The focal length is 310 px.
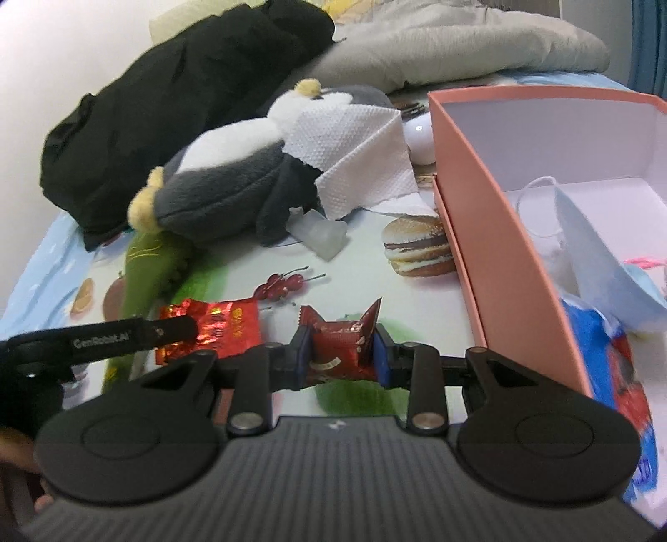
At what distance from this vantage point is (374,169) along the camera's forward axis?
0.31 m

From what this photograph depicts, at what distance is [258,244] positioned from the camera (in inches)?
12.93

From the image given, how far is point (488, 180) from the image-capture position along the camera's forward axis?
0.13 metres

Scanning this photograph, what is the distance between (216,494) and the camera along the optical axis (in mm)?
36

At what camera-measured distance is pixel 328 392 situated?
203 millimetres

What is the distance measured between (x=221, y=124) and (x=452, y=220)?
0.35 metres

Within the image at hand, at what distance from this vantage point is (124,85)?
42.3 cm

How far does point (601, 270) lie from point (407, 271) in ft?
0.52

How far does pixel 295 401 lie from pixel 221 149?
0.809 feet

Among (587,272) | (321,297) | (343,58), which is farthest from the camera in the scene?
(343,58)

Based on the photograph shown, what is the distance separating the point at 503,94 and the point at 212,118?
386 millimetres

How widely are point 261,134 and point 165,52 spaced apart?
15.47 inches

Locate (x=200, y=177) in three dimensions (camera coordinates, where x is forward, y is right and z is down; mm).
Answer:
(271, -133, -78)

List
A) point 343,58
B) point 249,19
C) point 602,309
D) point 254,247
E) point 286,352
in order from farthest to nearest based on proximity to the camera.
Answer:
point 343,58 → point 249,19 → point 254,247 → point 602,309 → point 286,352

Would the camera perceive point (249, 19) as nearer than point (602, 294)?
No

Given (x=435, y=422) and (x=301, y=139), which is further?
(x=301, y=139)

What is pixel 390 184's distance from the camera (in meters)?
0.32

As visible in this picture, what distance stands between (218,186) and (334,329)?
8.07 inches

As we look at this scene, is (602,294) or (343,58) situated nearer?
(602,294)

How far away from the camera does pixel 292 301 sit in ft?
0.88

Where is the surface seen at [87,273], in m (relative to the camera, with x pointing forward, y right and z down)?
(0.400, -0.427, 0.025)

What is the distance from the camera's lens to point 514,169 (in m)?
0.27

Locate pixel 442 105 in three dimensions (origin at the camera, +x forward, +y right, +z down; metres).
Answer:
(0.227, 0.087, -0.128)
